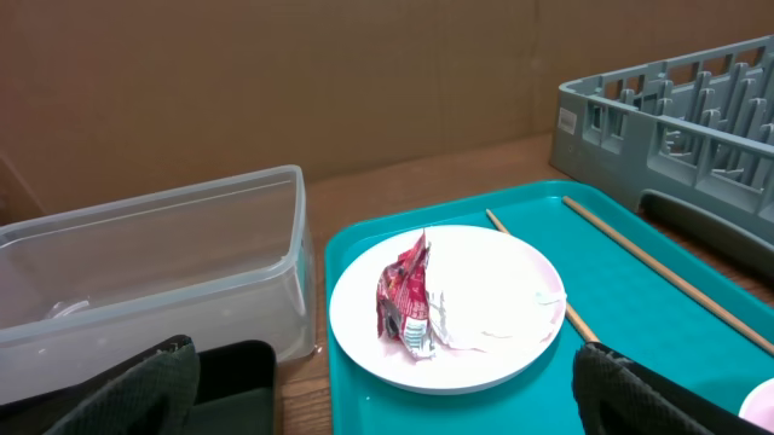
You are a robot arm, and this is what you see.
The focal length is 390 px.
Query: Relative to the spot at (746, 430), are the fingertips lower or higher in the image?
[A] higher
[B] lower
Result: [A]
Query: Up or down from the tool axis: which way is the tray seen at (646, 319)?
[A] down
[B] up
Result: [A]
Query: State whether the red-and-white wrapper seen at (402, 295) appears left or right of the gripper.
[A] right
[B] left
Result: [A]
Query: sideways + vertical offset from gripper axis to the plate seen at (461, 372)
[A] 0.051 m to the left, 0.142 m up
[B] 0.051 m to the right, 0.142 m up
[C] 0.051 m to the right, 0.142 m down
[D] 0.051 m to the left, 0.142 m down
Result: [C]
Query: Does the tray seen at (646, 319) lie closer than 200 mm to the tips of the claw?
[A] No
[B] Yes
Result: [A]
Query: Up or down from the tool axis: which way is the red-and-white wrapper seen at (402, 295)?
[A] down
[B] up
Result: [A]
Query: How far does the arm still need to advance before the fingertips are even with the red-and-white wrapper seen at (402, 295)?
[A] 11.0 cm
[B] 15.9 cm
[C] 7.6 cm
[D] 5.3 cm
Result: [B]
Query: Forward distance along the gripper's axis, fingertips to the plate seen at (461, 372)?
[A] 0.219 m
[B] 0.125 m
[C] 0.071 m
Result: [B]
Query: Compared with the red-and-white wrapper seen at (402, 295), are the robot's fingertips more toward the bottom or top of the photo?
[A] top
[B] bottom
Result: [B]
